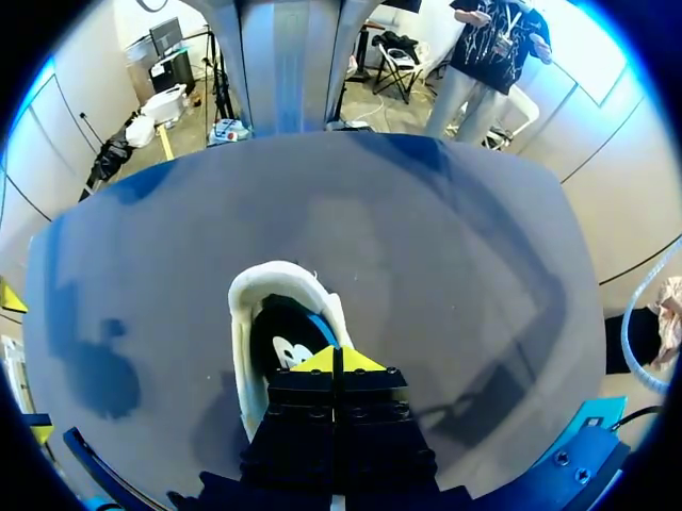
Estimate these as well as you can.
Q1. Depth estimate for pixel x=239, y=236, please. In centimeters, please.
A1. 22.8

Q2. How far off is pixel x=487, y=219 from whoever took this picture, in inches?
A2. 11.3

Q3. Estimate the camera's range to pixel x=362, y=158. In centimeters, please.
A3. 29.0

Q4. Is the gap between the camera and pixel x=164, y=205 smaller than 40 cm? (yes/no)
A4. yes

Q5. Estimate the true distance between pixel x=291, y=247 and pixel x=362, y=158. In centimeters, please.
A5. 16.4

